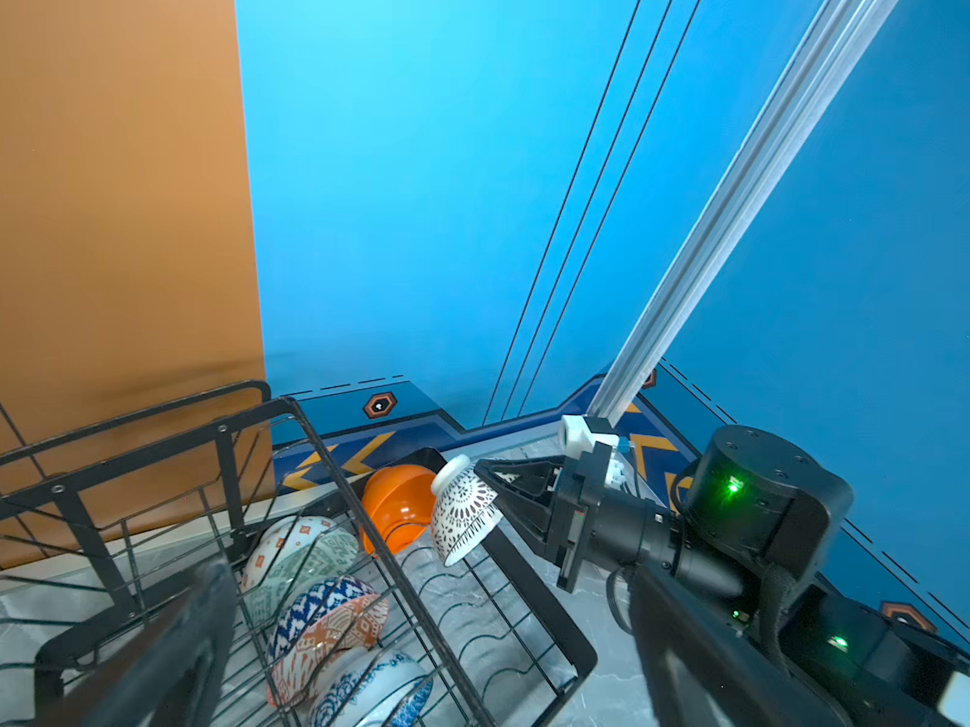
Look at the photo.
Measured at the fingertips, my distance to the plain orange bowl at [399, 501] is 39.2 centimeters.
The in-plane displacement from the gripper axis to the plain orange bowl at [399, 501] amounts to 3.8 centimeters left and 26.1 centimeters down.
